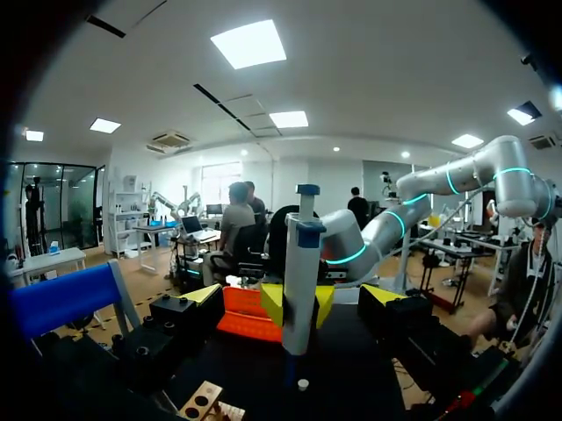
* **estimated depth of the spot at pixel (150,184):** 386 centimetres.
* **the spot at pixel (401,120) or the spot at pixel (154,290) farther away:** The spot at pixel (401,120).
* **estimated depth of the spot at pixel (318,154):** 477 centimetres.
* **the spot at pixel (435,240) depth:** 201 centimetres.
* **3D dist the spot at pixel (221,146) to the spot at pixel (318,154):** 250 centimetres.
